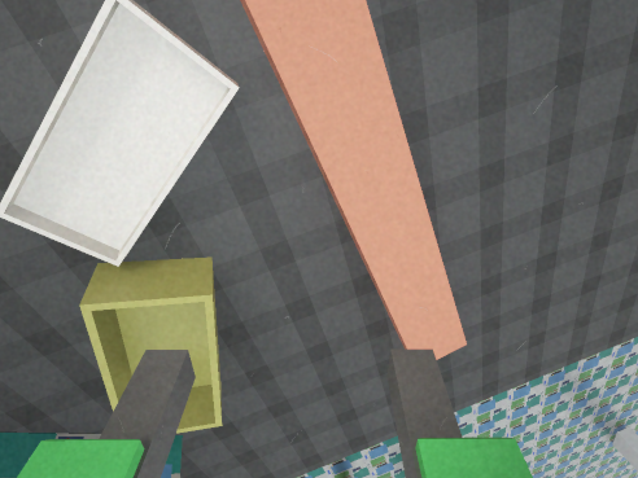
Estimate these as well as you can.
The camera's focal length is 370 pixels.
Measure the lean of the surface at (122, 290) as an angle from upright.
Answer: around 0°
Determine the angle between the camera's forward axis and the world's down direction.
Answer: around 34°
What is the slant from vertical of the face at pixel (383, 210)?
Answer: around 90°
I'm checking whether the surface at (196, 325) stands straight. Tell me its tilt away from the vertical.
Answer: around 90°
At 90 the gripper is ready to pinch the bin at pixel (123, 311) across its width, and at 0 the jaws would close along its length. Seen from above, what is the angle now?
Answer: around 84°
